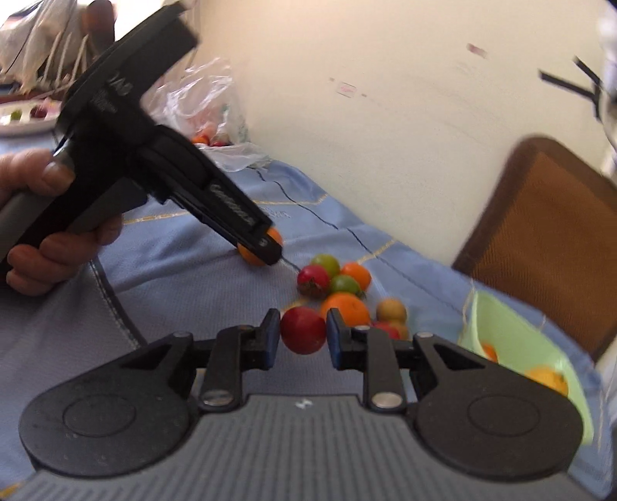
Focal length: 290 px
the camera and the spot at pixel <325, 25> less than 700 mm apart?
yes
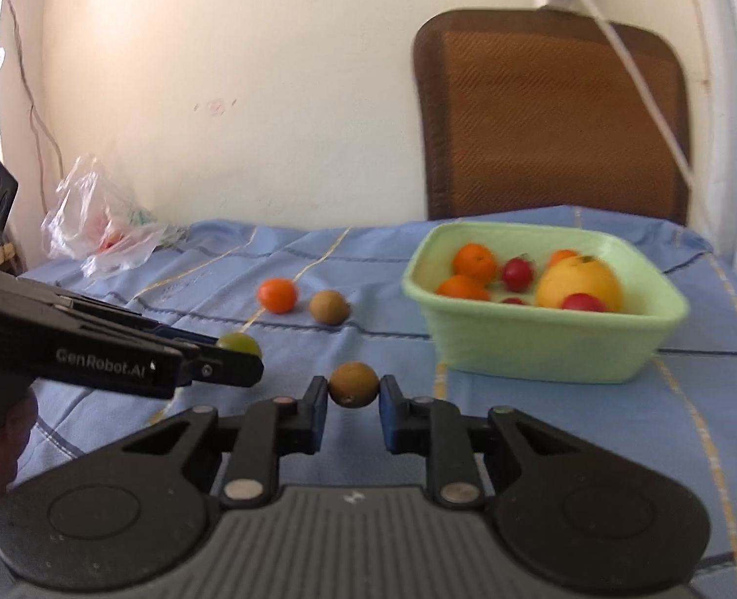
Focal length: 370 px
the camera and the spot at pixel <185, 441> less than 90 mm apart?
yes
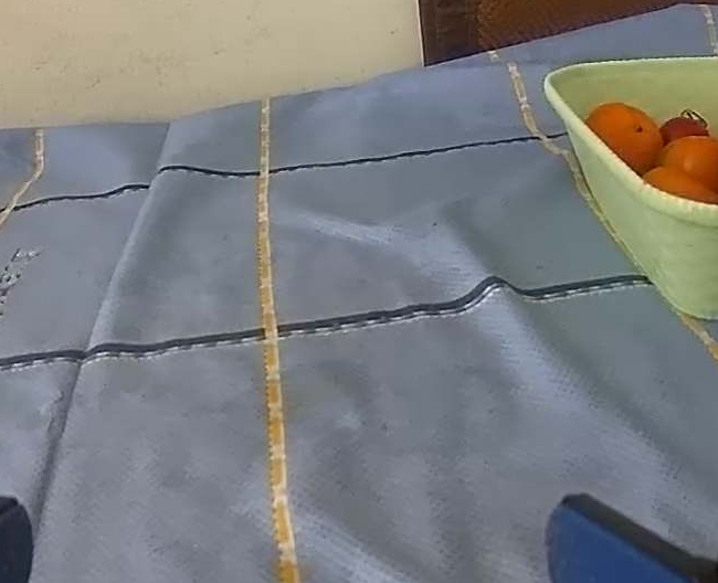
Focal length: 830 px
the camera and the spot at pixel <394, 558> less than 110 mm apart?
no
